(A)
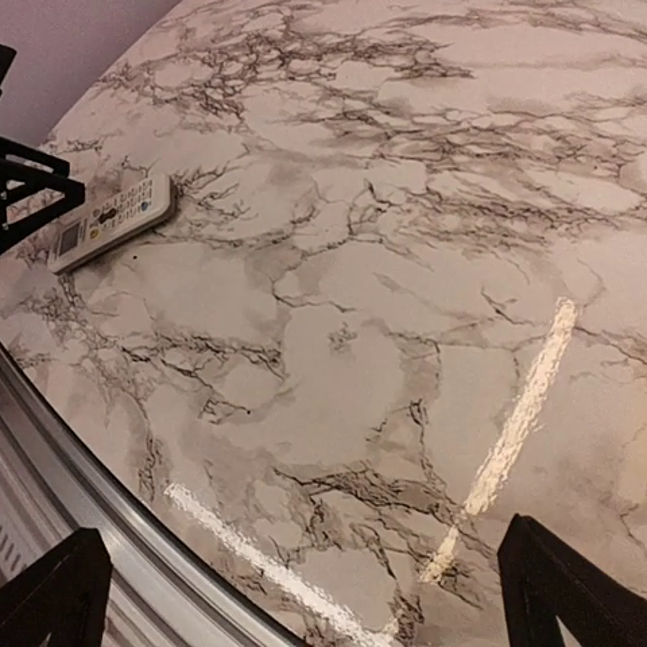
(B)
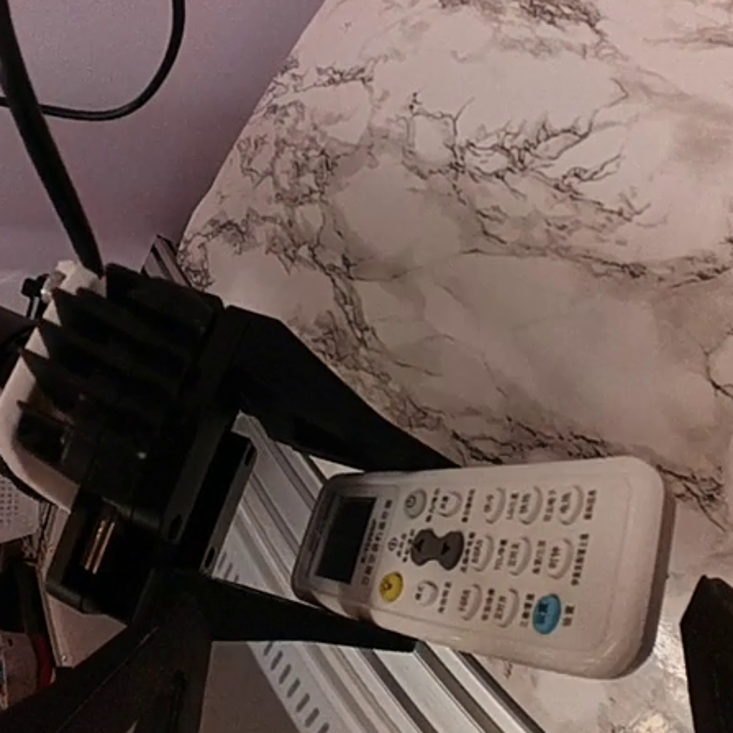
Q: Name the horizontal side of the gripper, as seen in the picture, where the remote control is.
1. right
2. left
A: 1. right
